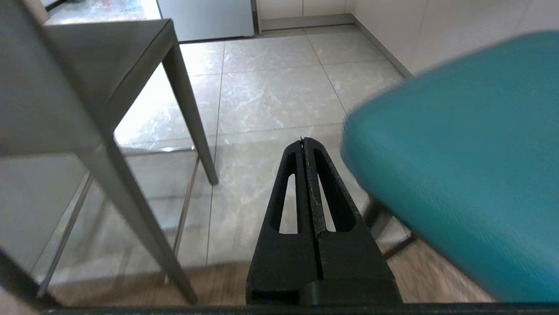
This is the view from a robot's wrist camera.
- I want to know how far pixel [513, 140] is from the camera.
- Looks like 225 mm.
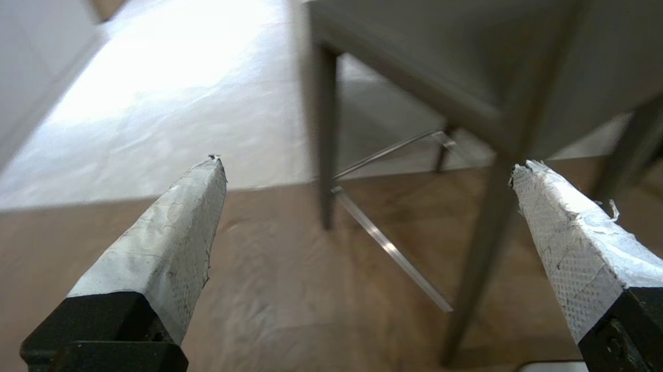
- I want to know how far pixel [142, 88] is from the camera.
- Looks like 1501 mm.
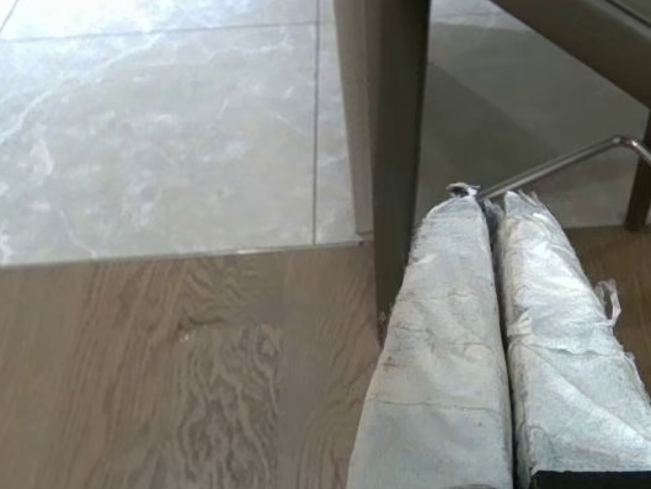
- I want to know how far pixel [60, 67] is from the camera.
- Looks like 1463 mm.
